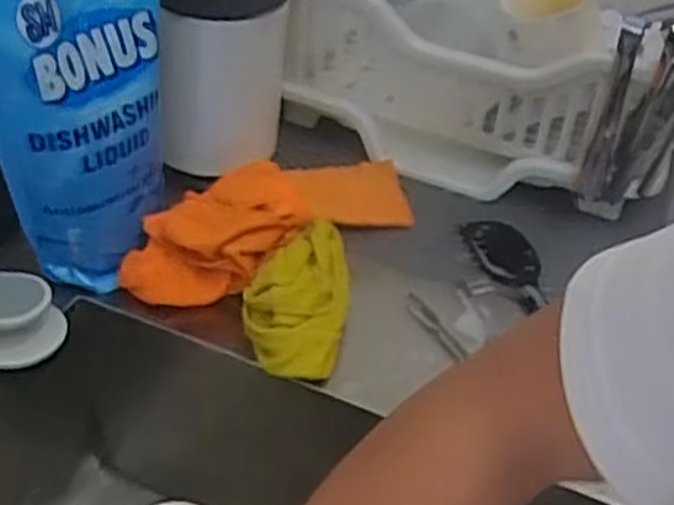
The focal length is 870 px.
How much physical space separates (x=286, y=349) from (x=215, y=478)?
0.212 metres

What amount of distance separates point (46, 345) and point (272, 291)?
15.1 cm

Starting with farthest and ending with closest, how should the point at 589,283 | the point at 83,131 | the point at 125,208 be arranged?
the point at 125,208 → the point at 83,131 → the point at 589,283

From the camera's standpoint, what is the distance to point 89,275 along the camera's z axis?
64.1cm

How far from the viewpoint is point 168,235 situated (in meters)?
0.625

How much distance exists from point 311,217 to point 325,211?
2.1 cm

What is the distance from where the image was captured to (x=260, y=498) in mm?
704

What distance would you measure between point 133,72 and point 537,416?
350mm

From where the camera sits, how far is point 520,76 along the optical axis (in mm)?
713

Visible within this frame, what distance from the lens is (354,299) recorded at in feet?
2.153

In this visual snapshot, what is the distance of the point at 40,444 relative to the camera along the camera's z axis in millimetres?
735

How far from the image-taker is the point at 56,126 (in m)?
0.537

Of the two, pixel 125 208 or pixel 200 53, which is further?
pixel 200 53

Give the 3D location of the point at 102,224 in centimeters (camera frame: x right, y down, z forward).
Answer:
(-16.3, -1.9, 61.4)

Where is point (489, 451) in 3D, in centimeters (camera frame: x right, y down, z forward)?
(6.2, 8.1, 35.2)

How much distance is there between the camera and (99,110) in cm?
55.0

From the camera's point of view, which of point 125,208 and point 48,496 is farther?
point 48,496

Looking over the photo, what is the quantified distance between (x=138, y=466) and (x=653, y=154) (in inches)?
19.96

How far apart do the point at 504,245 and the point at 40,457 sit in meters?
0.428

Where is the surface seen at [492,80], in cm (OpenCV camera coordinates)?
(13.3, -14.7, 73.9)

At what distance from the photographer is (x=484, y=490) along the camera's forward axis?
1.181 feet

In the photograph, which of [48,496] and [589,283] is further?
[48,496]

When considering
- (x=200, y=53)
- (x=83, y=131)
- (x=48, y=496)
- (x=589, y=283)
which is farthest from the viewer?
(x=48, y=496)
